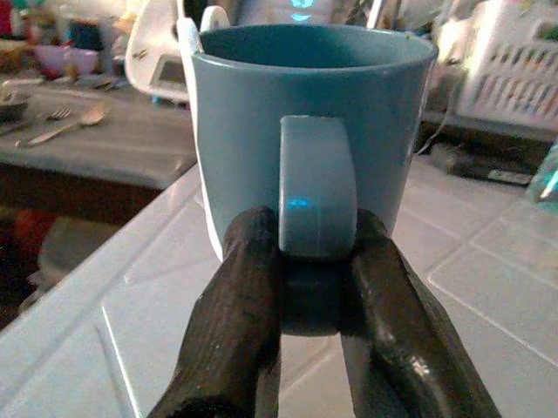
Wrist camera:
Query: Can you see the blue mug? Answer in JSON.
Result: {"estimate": true}
